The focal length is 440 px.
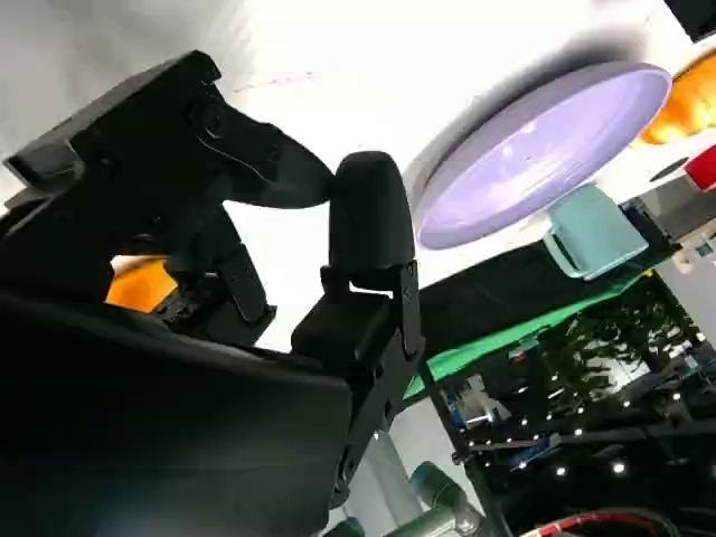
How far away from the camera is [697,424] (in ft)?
12.453

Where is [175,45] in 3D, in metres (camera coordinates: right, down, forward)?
(-0.057, -0.071, 0.134)

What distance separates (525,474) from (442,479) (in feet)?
12.742

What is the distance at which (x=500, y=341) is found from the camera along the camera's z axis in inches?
39.84

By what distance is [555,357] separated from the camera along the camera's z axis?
13.204ft

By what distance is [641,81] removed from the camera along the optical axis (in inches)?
11.02

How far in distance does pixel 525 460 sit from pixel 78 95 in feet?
17.006

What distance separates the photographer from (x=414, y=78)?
7.85 inches

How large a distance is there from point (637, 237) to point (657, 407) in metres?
4.462

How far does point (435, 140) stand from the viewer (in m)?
0.259

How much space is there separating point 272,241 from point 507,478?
5.080 metres

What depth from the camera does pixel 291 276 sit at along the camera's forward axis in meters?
0.364

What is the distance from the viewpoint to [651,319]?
3711mm

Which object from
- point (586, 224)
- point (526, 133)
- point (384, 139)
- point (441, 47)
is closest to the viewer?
point (441, 47)

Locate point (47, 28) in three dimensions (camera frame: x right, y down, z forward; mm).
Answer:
(-82, -65, 115)

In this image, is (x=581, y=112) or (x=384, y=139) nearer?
(x=384, y=139)

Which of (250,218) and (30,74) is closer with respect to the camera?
(30,74)

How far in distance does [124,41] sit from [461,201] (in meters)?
0.274

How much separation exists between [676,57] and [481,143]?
7.20 inches

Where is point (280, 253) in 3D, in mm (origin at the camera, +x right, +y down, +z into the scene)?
(-55, -14, 309)

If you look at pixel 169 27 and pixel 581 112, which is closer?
pixel 169 27

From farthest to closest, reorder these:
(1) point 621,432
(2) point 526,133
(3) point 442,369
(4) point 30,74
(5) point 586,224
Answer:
(1) point 621,432 > (3) point 442,369 > (5) point 586,224 > (2) point 526,133 > (4) point 30,74

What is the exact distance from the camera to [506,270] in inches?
38.84
